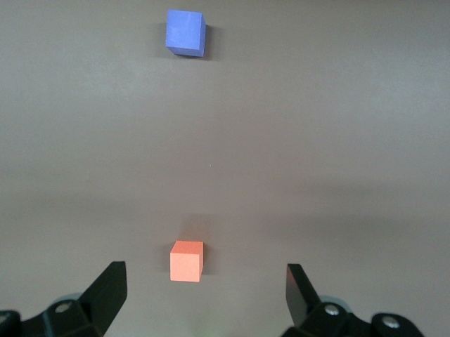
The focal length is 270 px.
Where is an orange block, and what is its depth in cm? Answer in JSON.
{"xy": [186, 261], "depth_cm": 55.2}
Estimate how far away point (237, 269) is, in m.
0.612
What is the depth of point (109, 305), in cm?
12.8
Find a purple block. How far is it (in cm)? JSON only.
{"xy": [186, 33], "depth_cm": 46.5}
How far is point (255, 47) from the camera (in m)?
0.519
